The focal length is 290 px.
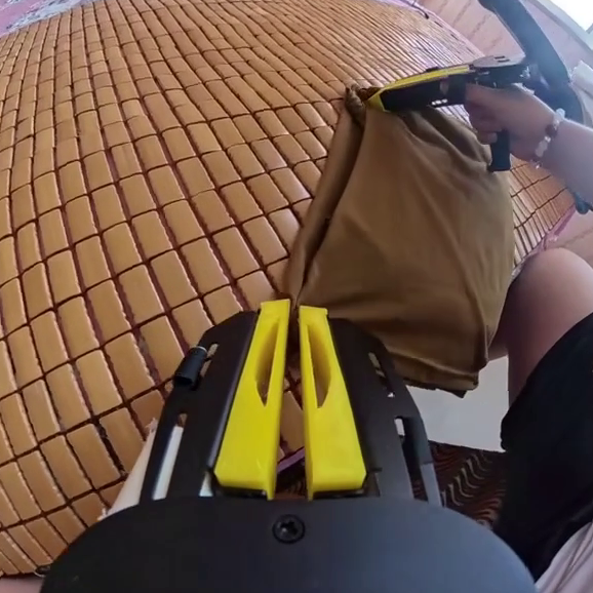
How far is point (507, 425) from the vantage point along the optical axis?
263 mm

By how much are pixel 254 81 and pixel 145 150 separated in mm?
161

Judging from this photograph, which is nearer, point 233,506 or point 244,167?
point 233,506

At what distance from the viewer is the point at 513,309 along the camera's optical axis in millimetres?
334

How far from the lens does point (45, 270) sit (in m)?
0.162

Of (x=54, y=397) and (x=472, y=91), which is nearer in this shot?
(x=54, y=397)

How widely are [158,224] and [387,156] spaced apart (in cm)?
21.7

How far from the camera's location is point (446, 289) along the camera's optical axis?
0.738 feet

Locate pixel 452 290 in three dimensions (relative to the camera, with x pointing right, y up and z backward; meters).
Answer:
(0.134, 0.005, -0.226)

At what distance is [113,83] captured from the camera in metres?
0.235

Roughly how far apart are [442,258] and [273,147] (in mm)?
184

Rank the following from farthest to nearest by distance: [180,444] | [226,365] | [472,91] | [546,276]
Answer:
[546,276]
[472,91]
[226,365]
[180,444]

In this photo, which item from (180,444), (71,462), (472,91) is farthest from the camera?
(472,91)

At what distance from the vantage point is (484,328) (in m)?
0.221

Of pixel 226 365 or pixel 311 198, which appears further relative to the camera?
pixel 311 198

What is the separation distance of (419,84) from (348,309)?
243mm

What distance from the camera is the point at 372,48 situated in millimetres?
402

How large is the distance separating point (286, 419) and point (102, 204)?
0.681ft

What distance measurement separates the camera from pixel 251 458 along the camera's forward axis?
0.063 m

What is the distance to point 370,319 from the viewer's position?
20.4 centimetres

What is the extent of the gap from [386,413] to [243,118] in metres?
0.286

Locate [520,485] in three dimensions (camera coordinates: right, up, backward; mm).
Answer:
(219, -184, -193)

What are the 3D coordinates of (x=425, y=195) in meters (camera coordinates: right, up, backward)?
(0.122, 0.097, -0.251)
